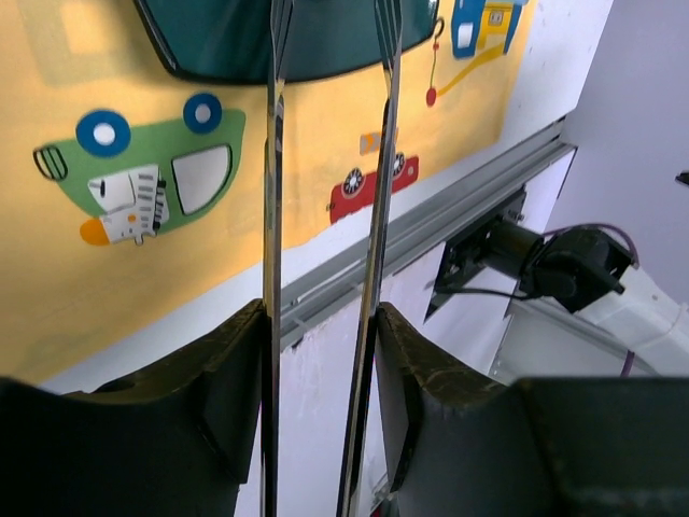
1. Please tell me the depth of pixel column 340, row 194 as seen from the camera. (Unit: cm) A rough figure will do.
~28 cm
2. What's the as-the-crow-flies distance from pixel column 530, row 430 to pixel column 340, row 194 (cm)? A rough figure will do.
~25 cm
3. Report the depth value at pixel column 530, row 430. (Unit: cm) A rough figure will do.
~4 cm
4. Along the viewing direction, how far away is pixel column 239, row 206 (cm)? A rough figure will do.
~22 cm
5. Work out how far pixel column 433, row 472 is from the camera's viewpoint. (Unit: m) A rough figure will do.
~0.07 m
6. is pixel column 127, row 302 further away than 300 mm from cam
No
